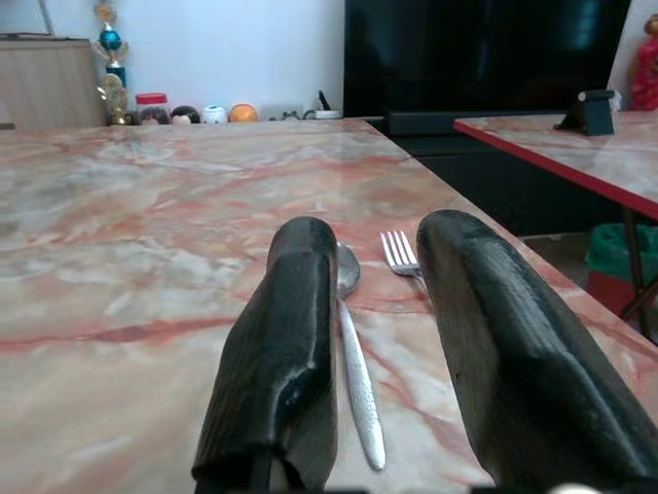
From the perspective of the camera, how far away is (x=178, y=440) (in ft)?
0.641

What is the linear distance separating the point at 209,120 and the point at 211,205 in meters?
1.129

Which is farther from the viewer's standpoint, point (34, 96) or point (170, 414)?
point (34, 96)

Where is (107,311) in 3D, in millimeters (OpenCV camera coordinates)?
(-153, 48, 287)

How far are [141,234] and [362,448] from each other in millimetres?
305

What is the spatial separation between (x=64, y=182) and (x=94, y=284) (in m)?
0.305

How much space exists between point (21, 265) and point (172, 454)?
0.256 m

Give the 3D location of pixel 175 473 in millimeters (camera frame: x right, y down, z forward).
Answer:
(-67, 102, 181)

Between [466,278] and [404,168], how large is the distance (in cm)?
55.1

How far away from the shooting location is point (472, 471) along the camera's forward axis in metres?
0.180

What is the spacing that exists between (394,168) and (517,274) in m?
0.550

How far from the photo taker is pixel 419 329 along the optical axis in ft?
0.875

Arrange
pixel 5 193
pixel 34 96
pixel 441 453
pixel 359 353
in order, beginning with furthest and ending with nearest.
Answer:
pixel 34 96, pixel 5 193, pixel 359 353, pixel 441 453

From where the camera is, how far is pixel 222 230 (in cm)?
40.9

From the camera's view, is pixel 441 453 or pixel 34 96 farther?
pixel 34 96

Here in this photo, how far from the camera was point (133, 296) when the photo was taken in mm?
302

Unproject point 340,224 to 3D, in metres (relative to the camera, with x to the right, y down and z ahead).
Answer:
(0.014, -0.017, 0.417)

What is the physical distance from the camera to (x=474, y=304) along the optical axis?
6.7 centimetres

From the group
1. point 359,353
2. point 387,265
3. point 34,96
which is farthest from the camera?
point 34,96

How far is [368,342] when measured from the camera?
25.7cm

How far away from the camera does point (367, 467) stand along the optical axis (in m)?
0.182

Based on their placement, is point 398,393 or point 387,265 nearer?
point 398,393

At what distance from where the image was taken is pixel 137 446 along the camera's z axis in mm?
193
